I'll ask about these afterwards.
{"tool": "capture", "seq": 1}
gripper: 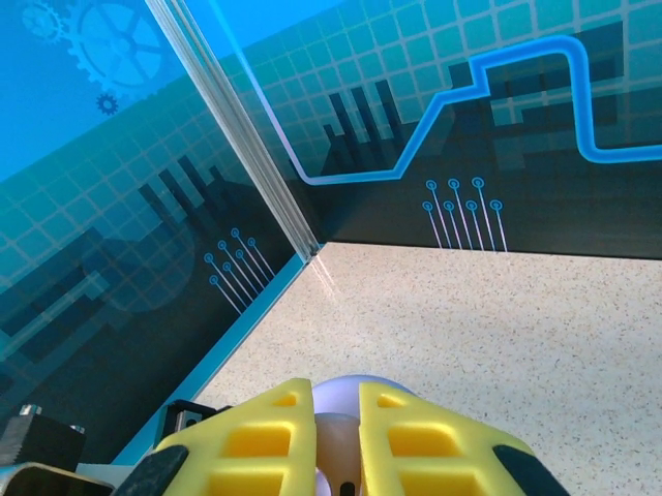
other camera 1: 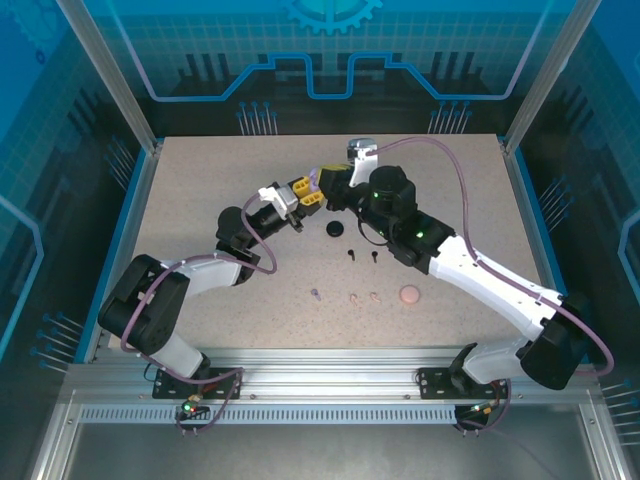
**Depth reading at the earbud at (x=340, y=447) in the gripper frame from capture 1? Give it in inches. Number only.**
3.3

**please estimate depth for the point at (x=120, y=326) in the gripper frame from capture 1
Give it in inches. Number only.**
25.2

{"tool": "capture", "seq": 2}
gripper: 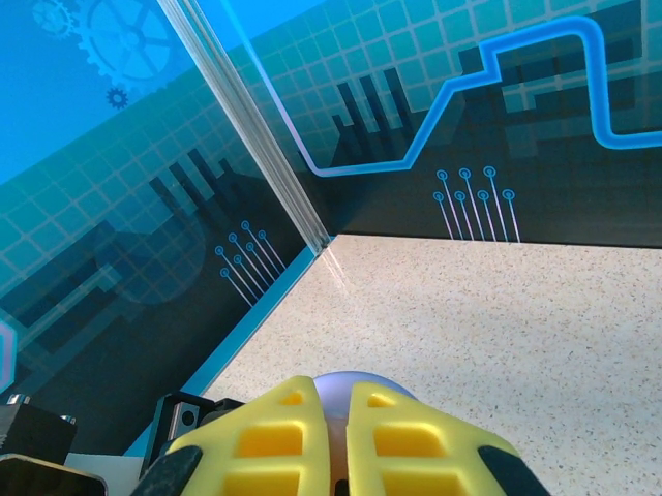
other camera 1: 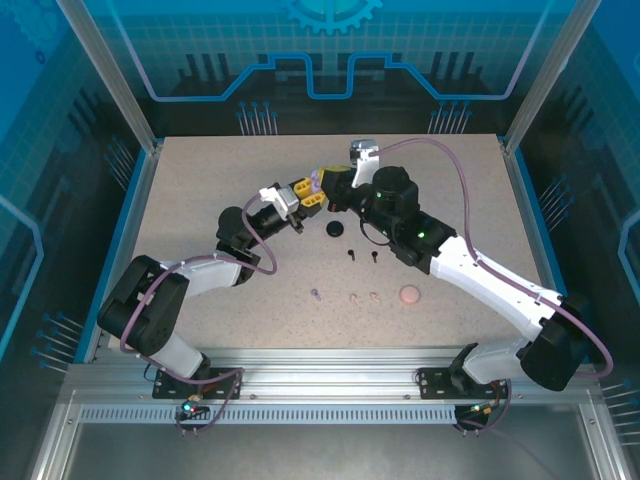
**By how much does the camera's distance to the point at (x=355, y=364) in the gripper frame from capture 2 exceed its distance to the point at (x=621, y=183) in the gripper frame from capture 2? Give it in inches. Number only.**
3.8

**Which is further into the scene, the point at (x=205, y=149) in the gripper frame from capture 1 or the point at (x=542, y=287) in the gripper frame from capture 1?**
point at (x=205, y=149) in the gripper frame from capture 1

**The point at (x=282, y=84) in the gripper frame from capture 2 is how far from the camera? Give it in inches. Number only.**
26.7

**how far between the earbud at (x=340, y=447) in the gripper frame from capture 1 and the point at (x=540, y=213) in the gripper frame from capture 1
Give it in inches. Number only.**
21.9

